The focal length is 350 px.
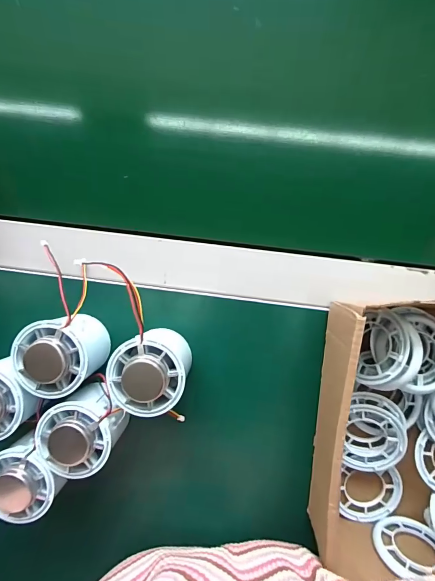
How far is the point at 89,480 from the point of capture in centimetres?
35.8

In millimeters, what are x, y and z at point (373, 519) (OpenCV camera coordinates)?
(127, 186, 281)

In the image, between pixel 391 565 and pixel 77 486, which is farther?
pixel 77 486

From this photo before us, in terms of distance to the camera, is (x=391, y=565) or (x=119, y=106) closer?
(x=391, y=565)

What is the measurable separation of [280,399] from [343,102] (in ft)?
2.078

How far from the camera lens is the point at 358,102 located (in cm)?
67.8

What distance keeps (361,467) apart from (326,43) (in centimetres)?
69.8

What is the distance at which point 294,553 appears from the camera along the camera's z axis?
0.250m

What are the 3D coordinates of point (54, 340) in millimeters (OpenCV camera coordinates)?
(-114, 35, 243)

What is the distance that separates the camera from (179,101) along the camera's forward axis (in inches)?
39.23

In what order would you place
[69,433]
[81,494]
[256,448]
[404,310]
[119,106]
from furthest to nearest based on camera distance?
1. [119,106]
2. [81,494]
3. [256,448]
4. [404,310]
5. [69,433]

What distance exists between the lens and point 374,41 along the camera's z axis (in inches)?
23.86

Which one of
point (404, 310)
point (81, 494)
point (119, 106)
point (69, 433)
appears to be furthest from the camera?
point (119, 106)

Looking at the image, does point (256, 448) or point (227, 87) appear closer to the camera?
point (256, 448)

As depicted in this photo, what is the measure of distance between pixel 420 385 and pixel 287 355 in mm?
110

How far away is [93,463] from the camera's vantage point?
25.0cm

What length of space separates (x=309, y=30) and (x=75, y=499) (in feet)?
2.636

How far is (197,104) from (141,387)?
0.984 meters

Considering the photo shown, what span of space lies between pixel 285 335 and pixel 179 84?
0.902 metres

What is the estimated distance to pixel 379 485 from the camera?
0.287 metres

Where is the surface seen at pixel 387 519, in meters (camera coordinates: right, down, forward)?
(0.138, 0.185, 0.280)

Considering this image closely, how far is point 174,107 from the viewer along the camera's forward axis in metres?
1.005

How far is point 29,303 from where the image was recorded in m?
0.375
